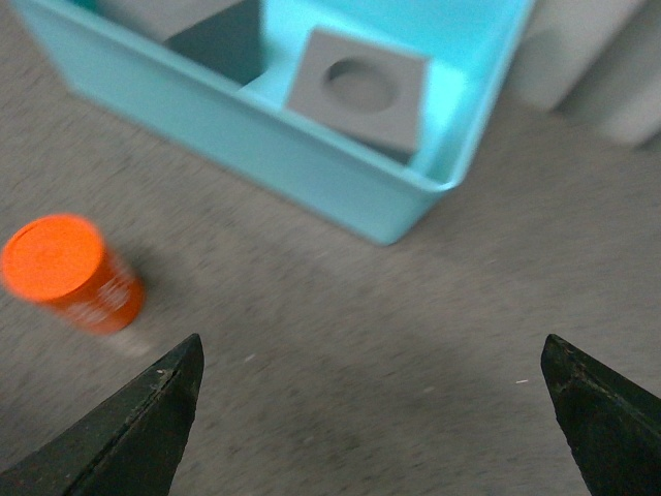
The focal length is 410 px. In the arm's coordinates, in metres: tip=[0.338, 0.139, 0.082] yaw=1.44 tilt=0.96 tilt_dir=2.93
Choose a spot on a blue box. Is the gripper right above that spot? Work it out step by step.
Blue box: at (349, 175)
Going straight down, the gripper lands at: (309, 404)
Gap right in the image ~ 0.013 m
Gap up in the image ~ 0.118 m
Image right, in the arm's axes = (cos(yaw), sin(yaw)) = (cos(1.44), sin(1.44)) = (0.130, 0.991)
Image up, in the arm's axes = (-sin(yaw), cos(yaw)) = (-0.991, 0.130)
Move = gap right * image right + gap up * image up = 0.013 * (0.130, 0.991) + 0.118 * (-0.991, 0.130) = (-0.115, 0.028) m
Goal = tip + move = (0.338, 0.139) + (-0.115, 0.028) = (0.223, 0.167) m
Length of the move = sqrt((-0.115)**2 + 0.028**2) = 0.118 m
Lined up (within 0.02 m)? 0.118 >= 0.02, so no
